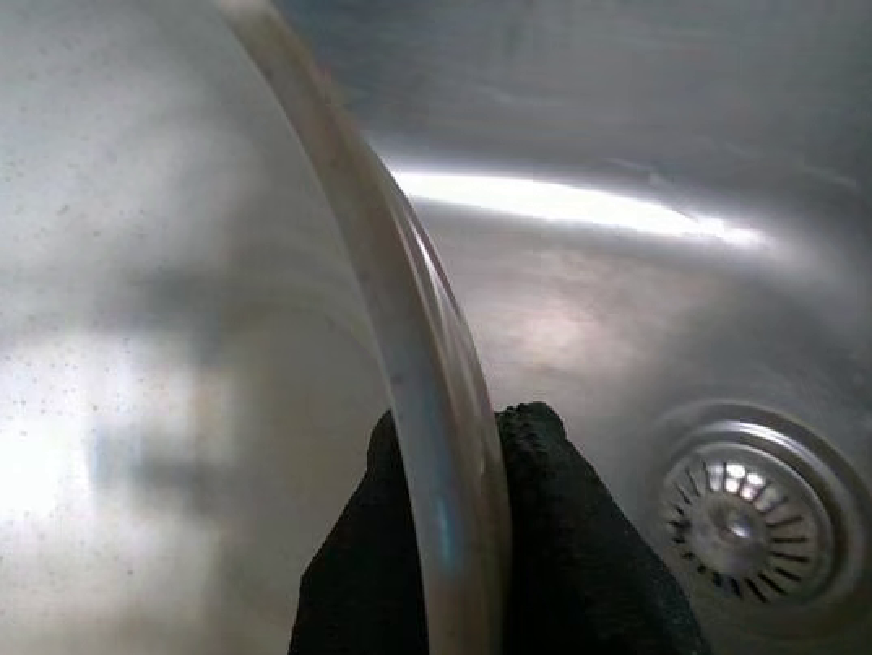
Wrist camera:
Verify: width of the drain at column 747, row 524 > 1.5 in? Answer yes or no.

Yes

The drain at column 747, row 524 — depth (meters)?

Somewhere near 0.291 m.

